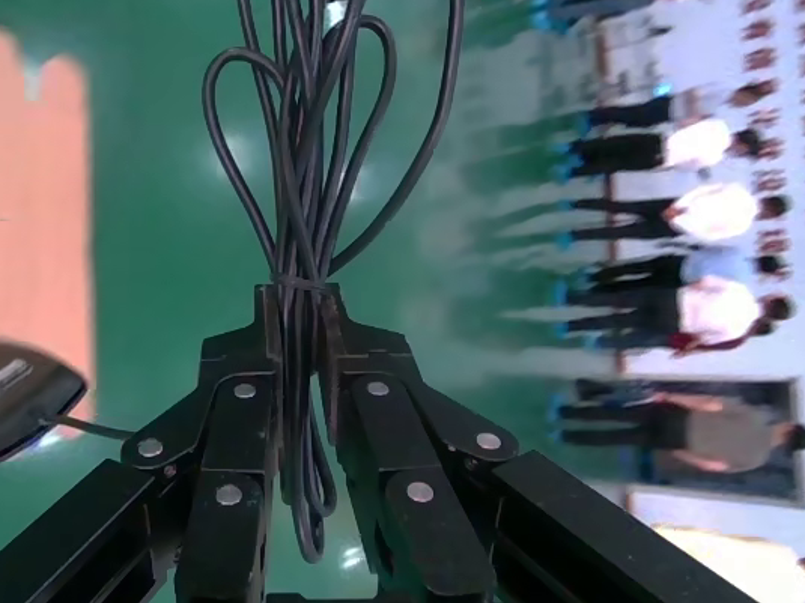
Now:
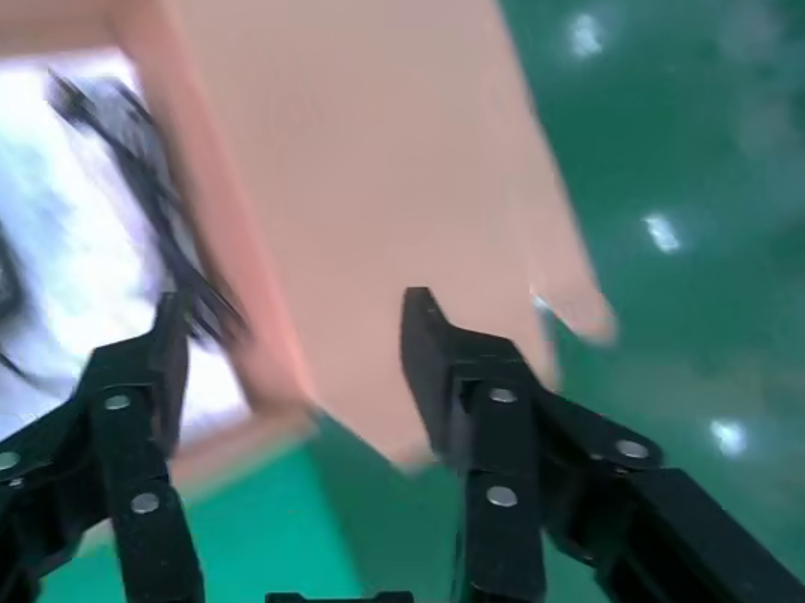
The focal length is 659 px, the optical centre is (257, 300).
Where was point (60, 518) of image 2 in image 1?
on the gripper
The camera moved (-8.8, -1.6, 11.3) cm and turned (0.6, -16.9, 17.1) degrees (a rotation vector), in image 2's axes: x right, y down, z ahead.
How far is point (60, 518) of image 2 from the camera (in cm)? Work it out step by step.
Match in image 1: it moves with the camera, so can't triangulate
Depth ≈ 10.6 cm
